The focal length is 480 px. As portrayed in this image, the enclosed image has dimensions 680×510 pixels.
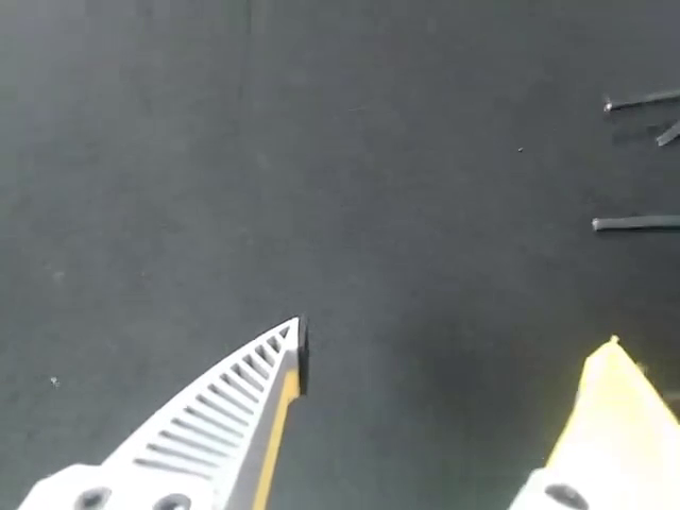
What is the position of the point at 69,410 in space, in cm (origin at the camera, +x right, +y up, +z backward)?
(-10.9, -6.8, -20.4)

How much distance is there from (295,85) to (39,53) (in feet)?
0.52

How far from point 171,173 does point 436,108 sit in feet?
0.44

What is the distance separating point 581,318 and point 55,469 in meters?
0.22

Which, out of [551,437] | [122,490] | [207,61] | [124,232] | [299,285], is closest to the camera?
[122,490]

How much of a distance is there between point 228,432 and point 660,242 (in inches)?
7.60

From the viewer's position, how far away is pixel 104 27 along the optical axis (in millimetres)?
284

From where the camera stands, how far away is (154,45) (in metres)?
0.27

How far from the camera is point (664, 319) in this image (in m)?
0.19

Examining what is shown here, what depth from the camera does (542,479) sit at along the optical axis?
0.240ft

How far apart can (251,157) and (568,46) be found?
6.58 inches

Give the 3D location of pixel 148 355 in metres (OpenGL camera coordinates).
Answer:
(-0.077, -0.046, -0.208)

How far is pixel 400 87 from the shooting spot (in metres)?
0.24

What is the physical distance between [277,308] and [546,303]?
110 millimetres

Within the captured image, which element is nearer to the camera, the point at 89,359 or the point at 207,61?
the point at 89,359

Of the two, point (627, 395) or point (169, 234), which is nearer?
point (627, 395)

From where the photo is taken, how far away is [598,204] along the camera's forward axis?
0.683ft

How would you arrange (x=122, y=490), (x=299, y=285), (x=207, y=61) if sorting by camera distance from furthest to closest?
(x=207, y=61) > (x=299, y=285) > (x=122, y=490)

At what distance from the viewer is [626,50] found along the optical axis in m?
0.24

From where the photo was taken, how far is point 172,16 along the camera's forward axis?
28.1cm

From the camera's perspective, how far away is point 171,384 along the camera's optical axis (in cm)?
20.2

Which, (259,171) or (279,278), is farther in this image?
(259,171)

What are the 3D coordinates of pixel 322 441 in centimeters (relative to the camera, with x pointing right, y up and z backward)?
(-0.2, -7.4, -18.6)
